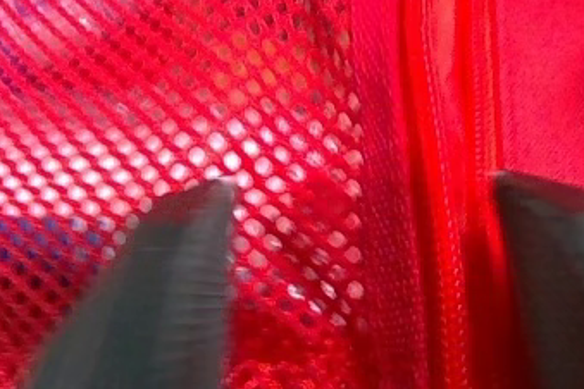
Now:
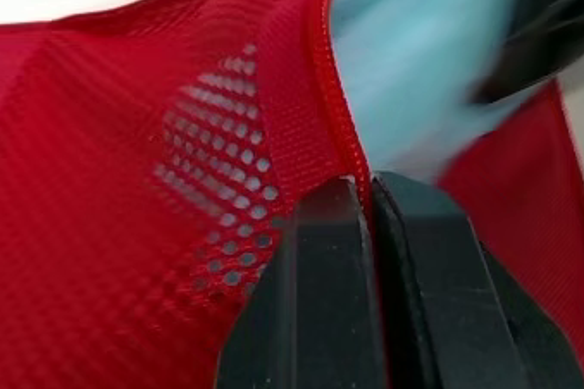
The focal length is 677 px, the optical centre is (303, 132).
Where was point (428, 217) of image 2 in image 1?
on the gripper
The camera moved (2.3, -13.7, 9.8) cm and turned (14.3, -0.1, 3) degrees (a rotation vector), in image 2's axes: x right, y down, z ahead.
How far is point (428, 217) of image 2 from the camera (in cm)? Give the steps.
Match in image 1: it moves with the camera, so can't triangulate
Estimated depth ≈ 7.8 cm
